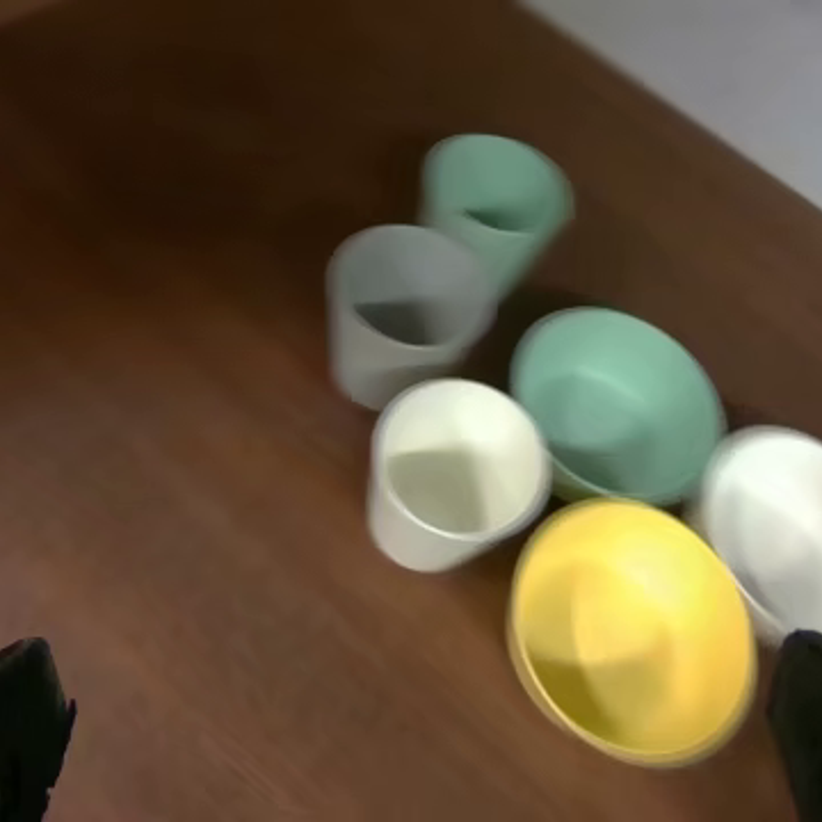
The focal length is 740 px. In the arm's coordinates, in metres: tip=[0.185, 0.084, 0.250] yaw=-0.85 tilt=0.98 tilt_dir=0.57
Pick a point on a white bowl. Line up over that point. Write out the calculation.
White bowl: pixel (793, 517)
Where the gripper would land: (285, 779)
Offset right in the image ~ 0.289 m
Offset up in the image ~ 0.148 m
Image right, in the arm's axes = (cos(yaw), sin(yaw)) = (cos(-0.85), sin(-0.85)) = (0.660, -0.751)
Image up, in the arm's axes = (-sin(yaw), cos(yaw)) = (0.751, 0.660)
Move = offset right * image right + offset up * image up = 0.289 * (0.660, -0.751) + 0.148 * (0.751, 0.660) = (0.302, -0.119) m
New position = tip + move = (0.185, 0.084) + (0.302, -0.119) = (0.487, -0.035) m
Distance to move = sqrt(0.302**2 + (-0.119)**2) = 0.325 m
Lined up to begin with (within 0.02 m)? 0.325 >= 0.02, so no
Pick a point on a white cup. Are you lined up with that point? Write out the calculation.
White cup: pixel (462, 464)
Where the gripper would land: (285, 779)
Offset right in the image ~ 0.073 m
Offset up in the image ~ 0.147 m
Image right, in the arm's axes = (cos(yaw), sin(yaw)) = (cos(-0.85), sin(-0.85)) = (0.660, -0.751)
Image up, in the arm's axes = (-sin(yaw), cos(yaw)) = (0.751, 0.660)
Move = offset right * image right + offset up * image up = 0.073 * (0.660, -0.751) + 0.147 * (0.751, 0.660) = (0.159, 0.042) m
New position = tip + move = (0.185, 0.084) + (0.159, 0.042) = (0.344, 0.126) m
Distance to move = sqrt(0.159**2 + 0.042**2) = 0.164 m
Lined up (within 0.02 m)? 0.164 >= 0.02, so no
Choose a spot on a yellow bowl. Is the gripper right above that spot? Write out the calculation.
Yellow bowl: pixel (631, 638)
Where the gripper would land: (285, 779)
Offset right in the image ~ 0.173 m
Offset up in the image ~ 0.071 m
Image right, in the arm's axes = (cos(yaw), sin(yaw)) = (cos(-0.85), sin(-0.85)) = (0.660, -0.751)
Image up, in the arm's axes = (-sin(yaw), cos(yaw)) = (0.751, 0.660)
Move = offset right * image right + offset up * image up = 0.173 * (0.660, -0.751) + 0.071 * (0.751, 0.660) = (0.168, -0.083) m
New position = tip + move = (0.185, 0.084) + (0.168, -0.083) = (0.353, 0.001) m
Distance to move = sqrt(0.168**2 + (-0.083)**2) = 0.187 m
Lined up (within 0.02 m)? 0.187 >= 0.02, so no
